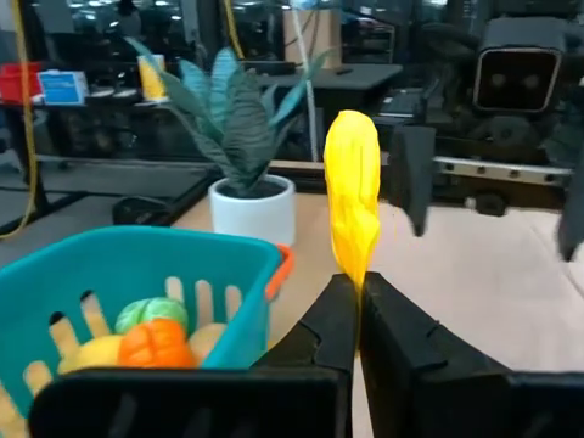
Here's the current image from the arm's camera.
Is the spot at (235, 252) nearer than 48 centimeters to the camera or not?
Yes.
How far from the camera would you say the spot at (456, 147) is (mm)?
Estimated at 264 millimeters.
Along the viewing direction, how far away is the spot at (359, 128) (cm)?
It's roughly 9.6 centimeters from the lens.
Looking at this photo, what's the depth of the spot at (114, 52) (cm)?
The spot at (114, 52) sits about 317.9 centimeters away.
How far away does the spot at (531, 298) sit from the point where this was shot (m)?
About 0.368 meters.
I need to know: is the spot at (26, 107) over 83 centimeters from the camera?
Yes.
